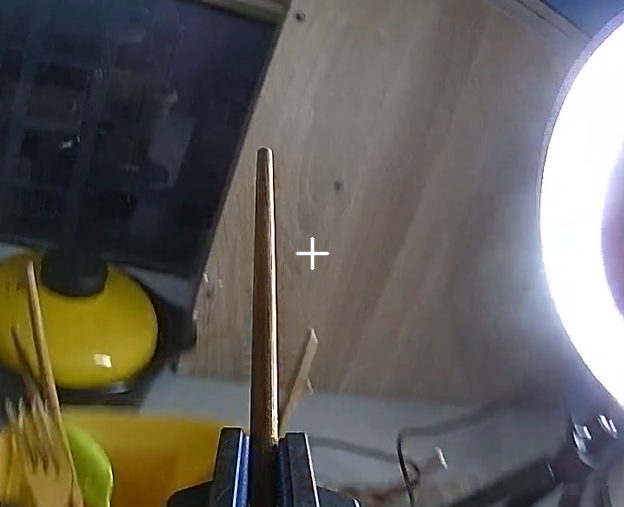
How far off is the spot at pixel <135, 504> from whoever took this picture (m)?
0.243 m.
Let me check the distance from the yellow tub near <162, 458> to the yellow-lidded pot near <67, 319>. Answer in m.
0.140 m.
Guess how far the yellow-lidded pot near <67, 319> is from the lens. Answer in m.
0.330 m.
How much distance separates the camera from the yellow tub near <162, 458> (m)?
0.240 m.
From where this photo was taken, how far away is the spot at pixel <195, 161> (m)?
0.519 m.
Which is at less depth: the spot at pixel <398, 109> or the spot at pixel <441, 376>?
The spot at pixel <398, 109>.
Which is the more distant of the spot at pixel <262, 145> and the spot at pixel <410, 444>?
The spot at pixel <410, 444>.
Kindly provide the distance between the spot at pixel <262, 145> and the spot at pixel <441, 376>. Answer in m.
0.339 m.
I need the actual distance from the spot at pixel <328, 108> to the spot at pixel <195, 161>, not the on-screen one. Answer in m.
0.162 m.
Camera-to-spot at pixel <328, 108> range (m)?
0.424 m.
